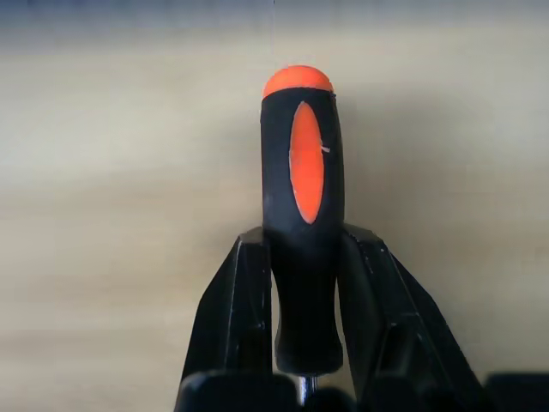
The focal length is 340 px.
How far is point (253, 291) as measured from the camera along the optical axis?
0.069 m

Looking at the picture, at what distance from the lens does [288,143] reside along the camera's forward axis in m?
0.090

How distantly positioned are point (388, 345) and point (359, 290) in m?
0.013

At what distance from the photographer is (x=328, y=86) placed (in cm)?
9.7

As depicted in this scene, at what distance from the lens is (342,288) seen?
8.9 cm

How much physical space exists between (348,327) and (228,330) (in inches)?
1.34

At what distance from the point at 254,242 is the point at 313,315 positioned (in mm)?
27

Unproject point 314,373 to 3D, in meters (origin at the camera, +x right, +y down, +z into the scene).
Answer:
(0.011, 0.046, 0.094)

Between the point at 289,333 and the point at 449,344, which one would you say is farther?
the point at 289,333

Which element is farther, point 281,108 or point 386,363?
point 281,108

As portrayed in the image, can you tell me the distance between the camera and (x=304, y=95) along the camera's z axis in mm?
91

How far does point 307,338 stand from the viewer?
92 millimetres

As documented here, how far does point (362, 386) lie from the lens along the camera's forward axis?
0.073 meters

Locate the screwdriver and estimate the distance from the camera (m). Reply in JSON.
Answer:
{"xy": [302, 196], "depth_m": 0.088}

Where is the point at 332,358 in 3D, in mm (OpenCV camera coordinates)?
(16, 42, 94)

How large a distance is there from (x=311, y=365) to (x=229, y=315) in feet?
0.131

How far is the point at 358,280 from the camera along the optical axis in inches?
3.03
